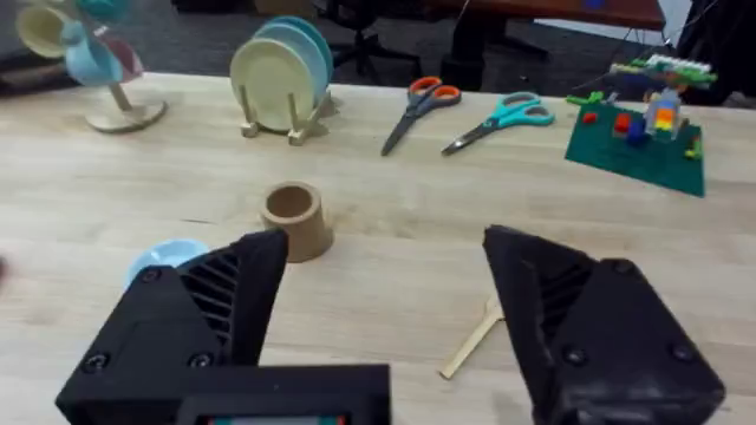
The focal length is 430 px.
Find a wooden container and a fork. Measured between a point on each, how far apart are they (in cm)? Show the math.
Wooden container: at (293, 218), depth ≈ 39.4 cm
Fork: at (473, 338), depth ≈ 37.2 cm
Gap in the image plane ≈ 18.9 cm
Depth gap = 39.4 - 37.2 = 2.2 cm
Distance = √(gap in the image plane² + depth gap²) = √(18.9² + 2.2²) = 19.0 cm
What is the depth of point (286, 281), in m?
0.416
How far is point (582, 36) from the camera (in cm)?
281.5
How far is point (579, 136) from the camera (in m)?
0.585
